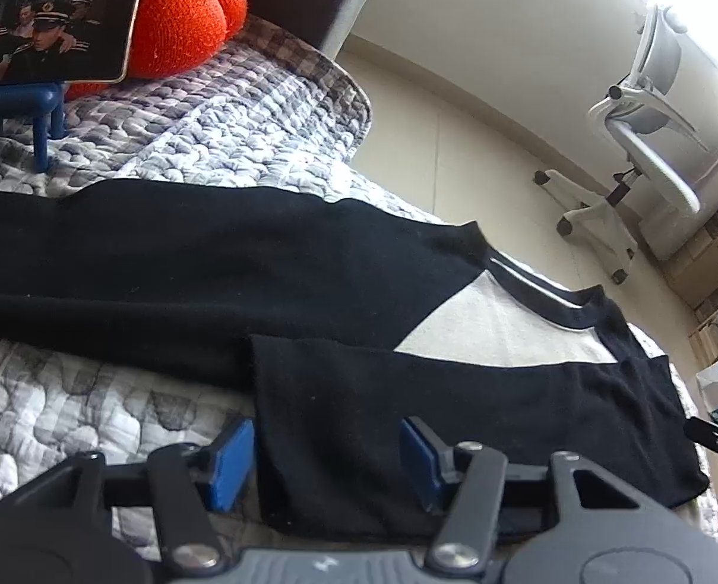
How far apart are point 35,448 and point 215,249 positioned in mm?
132

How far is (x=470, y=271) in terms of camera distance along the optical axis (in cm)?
31.4

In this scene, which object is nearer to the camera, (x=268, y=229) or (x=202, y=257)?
(x=202, y=257)

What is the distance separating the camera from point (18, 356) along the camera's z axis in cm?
15.1

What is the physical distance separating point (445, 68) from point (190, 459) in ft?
6.893

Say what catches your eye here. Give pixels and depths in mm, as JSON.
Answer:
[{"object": "tablet", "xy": [29, 35], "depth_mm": 185}, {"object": "blue stand", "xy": [11, 113], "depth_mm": 189}, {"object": "orange knot cushion", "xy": [177, 0], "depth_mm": 298}]

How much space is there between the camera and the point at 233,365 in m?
0.184

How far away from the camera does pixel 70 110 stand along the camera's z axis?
0.278 meters

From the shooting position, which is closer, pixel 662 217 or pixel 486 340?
pixel 486 340

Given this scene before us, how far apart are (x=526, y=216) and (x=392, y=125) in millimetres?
566

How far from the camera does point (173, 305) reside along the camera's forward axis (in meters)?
0.182

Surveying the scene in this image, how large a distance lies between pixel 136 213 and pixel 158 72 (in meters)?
0.192

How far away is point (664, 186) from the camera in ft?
4.148

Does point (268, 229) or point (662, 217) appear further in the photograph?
point (662, 217)

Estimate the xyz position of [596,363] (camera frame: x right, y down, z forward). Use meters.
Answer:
(0.191, 0.054, 0.316)

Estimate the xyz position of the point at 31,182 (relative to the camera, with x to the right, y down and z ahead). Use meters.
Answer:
(-0.206, -0.075, 0.221)

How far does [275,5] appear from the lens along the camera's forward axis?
473mm

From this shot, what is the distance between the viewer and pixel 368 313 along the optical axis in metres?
0.238
